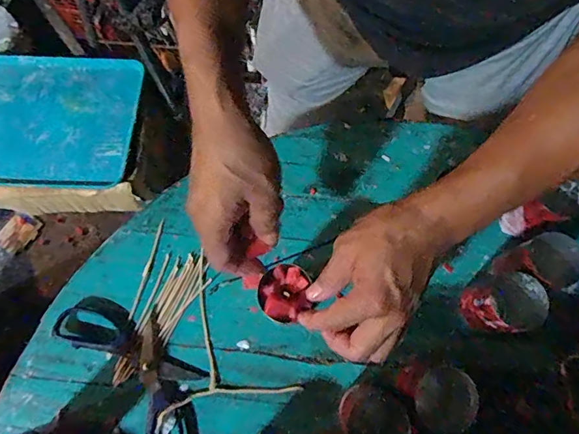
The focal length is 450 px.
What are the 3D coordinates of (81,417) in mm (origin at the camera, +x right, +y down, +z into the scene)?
(-210, 201, 484)

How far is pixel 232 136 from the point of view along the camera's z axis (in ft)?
1.101

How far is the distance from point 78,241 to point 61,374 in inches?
35.50

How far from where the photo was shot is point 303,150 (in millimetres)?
553

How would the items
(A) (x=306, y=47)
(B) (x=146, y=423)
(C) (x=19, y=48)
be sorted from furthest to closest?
(C) (x=19, y=48), (A) (x=306, y=47), (B) (x=146, y=423)

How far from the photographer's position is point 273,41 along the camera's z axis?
595mm

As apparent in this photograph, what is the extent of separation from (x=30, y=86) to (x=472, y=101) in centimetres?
110.0

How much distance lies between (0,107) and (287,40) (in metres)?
0.915

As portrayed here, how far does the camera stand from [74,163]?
3.538 ft

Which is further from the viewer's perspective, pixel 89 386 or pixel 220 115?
pixel 89 386

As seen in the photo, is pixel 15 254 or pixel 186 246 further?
pixel 15 254

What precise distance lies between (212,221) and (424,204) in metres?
0.164

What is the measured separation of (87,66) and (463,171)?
1.117 meters

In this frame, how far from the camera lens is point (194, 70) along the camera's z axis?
1.105 feet

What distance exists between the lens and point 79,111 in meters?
1.128

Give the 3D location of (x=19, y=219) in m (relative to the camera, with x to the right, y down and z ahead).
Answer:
(-0.789, 0.005, 1.356)

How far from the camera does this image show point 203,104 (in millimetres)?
344

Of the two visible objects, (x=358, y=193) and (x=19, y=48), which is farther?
(x=19, y=48)

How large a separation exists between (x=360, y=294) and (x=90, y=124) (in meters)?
0.983

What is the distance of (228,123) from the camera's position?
0.335m

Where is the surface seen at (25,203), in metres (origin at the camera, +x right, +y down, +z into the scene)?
(-0.642, -0.036, 1.122)

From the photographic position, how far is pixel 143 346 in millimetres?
495

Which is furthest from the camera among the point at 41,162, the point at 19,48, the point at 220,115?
the point at 19,48
